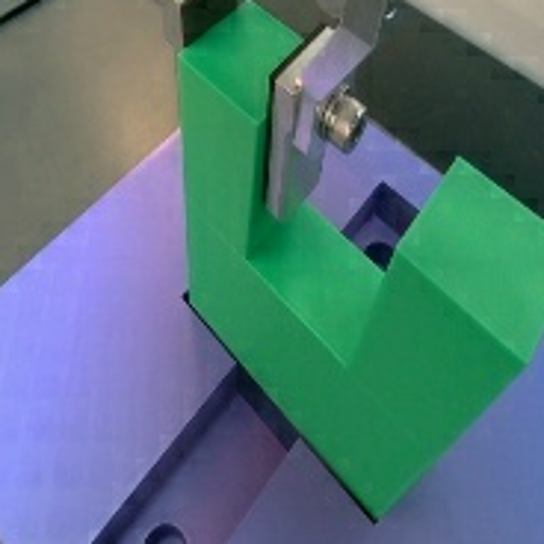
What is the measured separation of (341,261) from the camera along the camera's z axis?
16.2 cm

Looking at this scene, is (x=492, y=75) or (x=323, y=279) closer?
(x=323, y=279)

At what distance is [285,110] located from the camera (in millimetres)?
114

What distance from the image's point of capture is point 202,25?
0.13 metres

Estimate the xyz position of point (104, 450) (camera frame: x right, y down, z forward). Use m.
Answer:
(-0.065, 0.052, 0.175)

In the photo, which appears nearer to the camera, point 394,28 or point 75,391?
point 75,391

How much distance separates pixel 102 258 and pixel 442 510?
0.16 metres

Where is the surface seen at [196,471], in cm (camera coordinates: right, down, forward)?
(-3.2, 6.3, 19.5)

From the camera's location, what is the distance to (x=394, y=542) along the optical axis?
0.17 meters

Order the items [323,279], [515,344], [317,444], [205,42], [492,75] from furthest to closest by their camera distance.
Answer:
[492,75]
[317,444]
[323,279]
[205,42]
[515,344]

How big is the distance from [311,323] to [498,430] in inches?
3.67

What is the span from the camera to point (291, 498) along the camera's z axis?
0.570 feet

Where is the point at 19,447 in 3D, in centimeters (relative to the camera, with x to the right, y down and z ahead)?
(-9.8, 5.2, 17.2)

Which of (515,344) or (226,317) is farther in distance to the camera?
(226,317)

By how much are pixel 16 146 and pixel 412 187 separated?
266 mm

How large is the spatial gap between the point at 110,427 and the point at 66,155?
0.19 meters

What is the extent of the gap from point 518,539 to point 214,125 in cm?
15.2

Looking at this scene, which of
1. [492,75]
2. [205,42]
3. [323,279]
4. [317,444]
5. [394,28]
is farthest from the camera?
[394,28]

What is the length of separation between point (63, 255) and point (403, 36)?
0.815 feet

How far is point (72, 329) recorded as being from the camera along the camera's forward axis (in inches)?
7.68

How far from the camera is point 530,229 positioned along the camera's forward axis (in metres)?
0.11

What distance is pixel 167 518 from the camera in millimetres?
186

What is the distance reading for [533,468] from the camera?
18.6 centimetres
